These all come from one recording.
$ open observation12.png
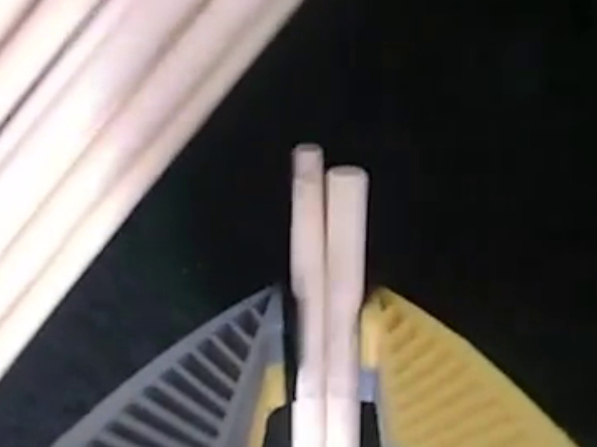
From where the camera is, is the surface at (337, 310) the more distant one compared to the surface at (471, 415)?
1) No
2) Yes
2)
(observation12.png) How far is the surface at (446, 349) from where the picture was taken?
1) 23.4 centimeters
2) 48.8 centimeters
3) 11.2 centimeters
3)
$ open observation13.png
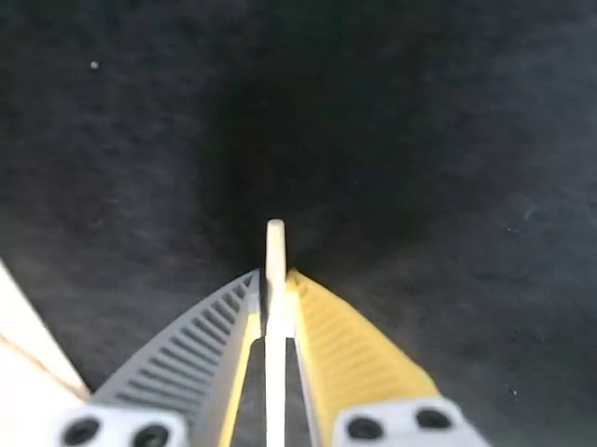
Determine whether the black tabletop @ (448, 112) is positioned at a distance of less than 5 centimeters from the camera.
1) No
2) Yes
1)
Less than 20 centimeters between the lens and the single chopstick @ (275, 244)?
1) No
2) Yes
2)
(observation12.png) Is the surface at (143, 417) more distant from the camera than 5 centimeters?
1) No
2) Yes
2)
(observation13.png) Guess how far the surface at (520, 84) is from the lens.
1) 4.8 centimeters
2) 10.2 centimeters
2)
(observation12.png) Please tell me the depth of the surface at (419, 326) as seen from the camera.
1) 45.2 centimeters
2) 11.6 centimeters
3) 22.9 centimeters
2)
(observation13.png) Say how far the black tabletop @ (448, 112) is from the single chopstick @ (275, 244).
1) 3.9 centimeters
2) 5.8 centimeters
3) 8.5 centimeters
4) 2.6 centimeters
2)
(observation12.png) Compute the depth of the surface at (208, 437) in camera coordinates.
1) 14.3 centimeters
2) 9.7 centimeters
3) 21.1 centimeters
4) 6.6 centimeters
2)
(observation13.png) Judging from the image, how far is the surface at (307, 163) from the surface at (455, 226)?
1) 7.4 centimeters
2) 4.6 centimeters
2)
